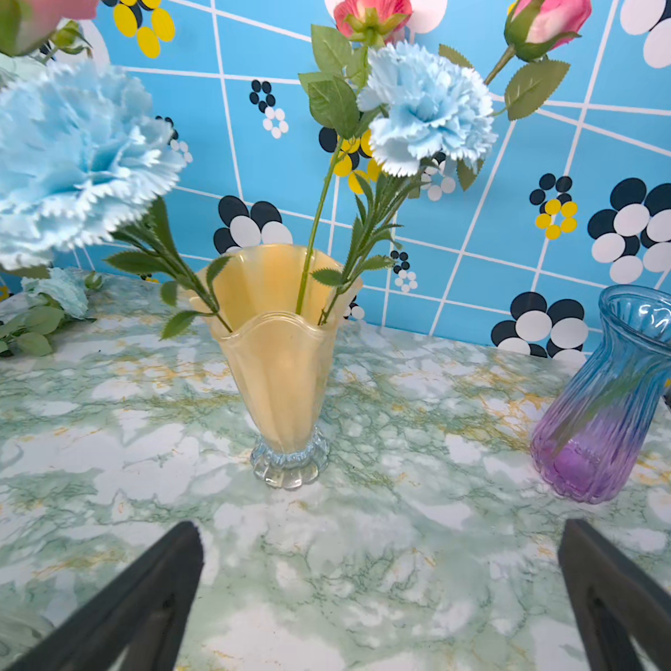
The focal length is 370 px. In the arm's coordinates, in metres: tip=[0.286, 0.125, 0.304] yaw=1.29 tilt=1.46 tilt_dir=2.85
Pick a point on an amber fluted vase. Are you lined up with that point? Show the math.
Amber fluted vase: pixel (278, 372)
Spot straight below the gripper: below the image
Gap right in the image ≈ -0.070 m
Gap up in the image ≈ 0.193 m
Image right, in the arm's axes = (cos(yaw), sin(yaw)) = (cos(1.29), sin(1.29)) = (0.277, 0.961)
Image up, in the arm's axes = (-sin(yaw), cos(yaw)) = (-0.961, 0.277)
Move = gap right * image right + gap up * image up = -0.070 * (0.277, 0.961) + 0.193 * (-0.961, 0.277) = (-0.205, -0.014) m
Target = tip + move = (0.286, 0.125) + (-0.205, -0.014) = (0.081, 0.111) m
Length of the move = sqrt((-0.205)^2 + (-0.014)^2) = 0.205 m
Lined up (within 0.02 m)? 0.205 >= 0.02, so no
